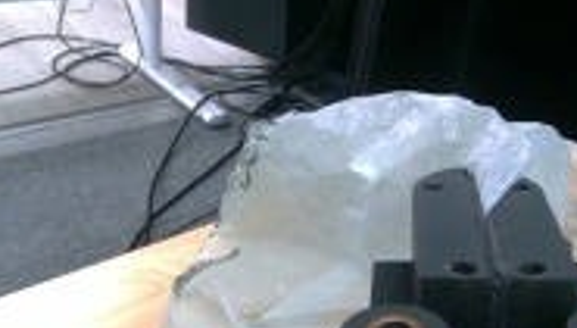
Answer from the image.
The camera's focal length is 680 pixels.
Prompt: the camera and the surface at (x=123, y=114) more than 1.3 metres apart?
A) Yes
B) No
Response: A) Yes

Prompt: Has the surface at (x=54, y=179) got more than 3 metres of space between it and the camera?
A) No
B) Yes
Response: A) No

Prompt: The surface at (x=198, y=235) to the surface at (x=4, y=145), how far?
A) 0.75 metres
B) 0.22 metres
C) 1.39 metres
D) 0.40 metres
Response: C) 1.39 metres

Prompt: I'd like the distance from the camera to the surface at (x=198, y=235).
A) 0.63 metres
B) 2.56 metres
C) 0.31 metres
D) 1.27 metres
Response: A) 0.63 metres

